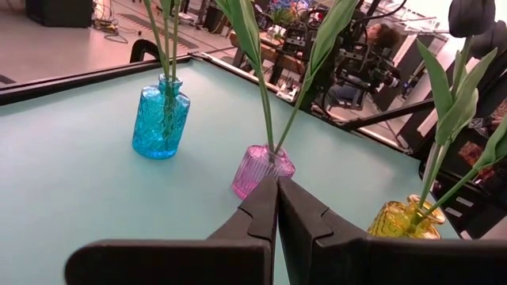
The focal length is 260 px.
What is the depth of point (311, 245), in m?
0.062
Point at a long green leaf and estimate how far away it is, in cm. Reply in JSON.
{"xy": [442, 97], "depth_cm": 26.5}
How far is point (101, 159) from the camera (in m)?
0.323
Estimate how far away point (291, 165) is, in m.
0.346
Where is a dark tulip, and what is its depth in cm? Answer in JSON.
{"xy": [463, 15], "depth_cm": 23.9}
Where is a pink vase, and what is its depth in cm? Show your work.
Pixel: (256, 169)
Opposite edges: (233, 178), (286, 154)
Size in pixels = √((286 - 233)² + (178 - 154)²) = 58 px
True size ≈ 8.1 cm
Depth = focal length × true size / size in pixels = 260 × 8.1 / 58 = 36.3 cm
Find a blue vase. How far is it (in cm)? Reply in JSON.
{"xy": [164, 104], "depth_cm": 33.1}
